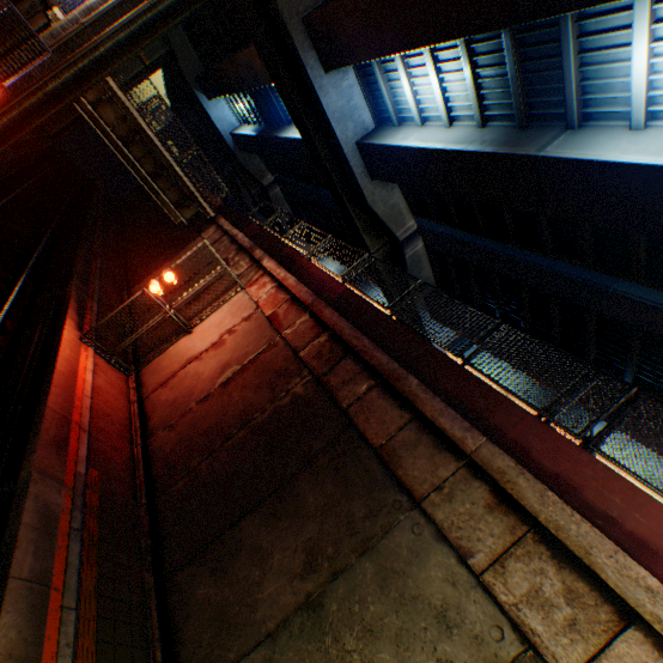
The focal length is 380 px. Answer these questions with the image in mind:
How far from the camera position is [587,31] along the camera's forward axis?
993 cm

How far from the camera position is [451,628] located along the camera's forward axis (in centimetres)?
467

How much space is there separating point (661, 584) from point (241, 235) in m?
16.1

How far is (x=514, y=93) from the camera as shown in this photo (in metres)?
12.2

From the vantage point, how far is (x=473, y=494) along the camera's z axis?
5553mm

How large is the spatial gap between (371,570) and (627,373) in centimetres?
1648

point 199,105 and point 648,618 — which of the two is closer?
point 648,618

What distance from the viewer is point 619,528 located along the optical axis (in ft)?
15.6

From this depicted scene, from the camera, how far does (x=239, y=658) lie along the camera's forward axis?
5.51 m

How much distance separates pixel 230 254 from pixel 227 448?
9.89 meters

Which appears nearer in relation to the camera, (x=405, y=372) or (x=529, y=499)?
(x=529, y=499)

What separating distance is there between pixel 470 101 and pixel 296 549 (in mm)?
14911

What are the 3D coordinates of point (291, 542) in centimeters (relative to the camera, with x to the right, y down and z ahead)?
(-69, 358, 637)

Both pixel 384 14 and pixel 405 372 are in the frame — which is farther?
pixel 384 14

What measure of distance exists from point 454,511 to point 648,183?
929cm

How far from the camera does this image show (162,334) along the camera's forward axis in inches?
560

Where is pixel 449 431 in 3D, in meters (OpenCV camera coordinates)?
(1.89, 1.62, 6.20)

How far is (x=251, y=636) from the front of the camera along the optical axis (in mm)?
5643

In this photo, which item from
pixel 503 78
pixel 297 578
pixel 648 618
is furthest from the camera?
pixel 503 78

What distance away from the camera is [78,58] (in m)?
13.8

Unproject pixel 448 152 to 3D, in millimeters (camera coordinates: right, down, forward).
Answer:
(4305, -6617, 14533)

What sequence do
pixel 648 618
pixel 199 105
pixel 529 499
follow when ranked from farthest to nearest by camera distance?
pixel 199 105 → pixel 529 499 → pixel 648 618

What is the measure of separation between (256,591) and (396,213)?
20.4m
